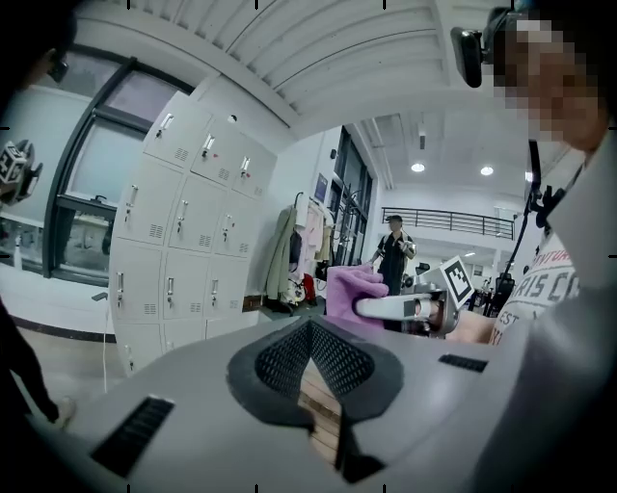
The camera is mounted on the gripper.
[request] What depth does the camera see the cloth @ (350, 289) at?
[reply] ~161 mm
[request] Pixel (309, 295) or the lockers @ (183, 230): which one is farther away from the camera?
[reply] pixel (309, 295)
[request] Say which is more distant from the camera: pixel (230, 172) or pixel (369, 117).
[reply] pixel (369, 117)
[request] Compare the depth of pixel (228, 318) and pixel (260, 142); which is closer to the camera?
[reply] pixel (228, 318)
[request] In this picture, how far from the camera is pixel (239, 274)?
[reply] ~1049 mm
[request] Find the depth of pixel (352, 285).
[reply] ~157 mm
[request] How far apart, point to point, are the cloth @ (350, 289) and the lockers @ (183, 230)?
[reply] ~955 mm
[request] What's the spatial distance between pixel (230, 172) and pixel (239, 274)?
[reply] ~749 mm
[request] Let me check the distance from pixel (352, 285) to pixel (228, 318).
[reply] ~1202 mm
